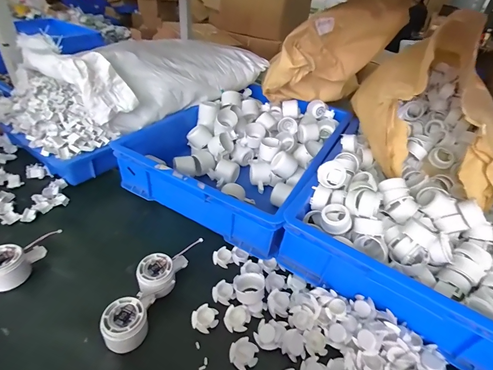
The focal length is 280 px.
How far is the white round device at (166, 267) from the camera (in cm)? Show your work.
Edge pixels: (139, 298), (203, 239)
Physical size ≈ 15.2 cm
Size in the image = √((203 − 139)² + (298 − 239)²) = 87 px
Depth = focal length × physical size / size in the image = 280 × 15.2 / 87 = 48.9 cm
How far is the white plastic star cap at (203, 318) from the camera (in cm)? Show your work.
Edge pixels: (205, 303), (205, 334)
Physical size ≈ 4.9 cm
Size in the image = 334 − 303 = 31 px
Depth = focal length × physical size / size in the image = 280 × 4.9 / 31 = 44.3 cm
